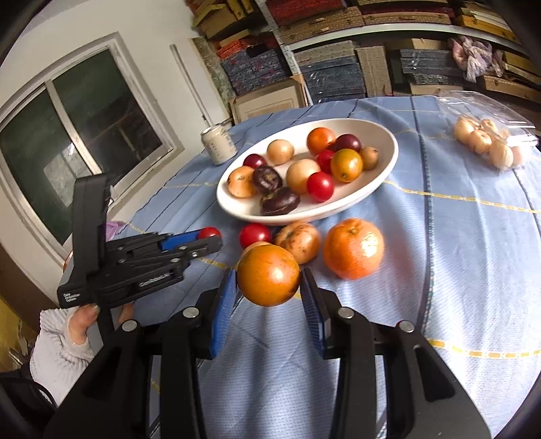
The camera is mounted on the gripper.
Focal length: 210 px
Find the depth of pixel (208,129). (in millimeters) 459 millimeters.
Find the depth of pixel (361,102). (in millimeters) 466 millimeters.
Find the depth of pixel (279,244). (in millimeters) 184 millimeters.
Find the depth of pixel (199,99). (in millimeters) 1349 millimeters.
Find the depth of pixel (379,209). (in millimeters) 195 millimeters.
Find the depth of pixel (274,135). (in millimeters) 371 millimeters.
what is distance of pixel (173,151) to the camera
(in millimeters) 1373 millimeters.
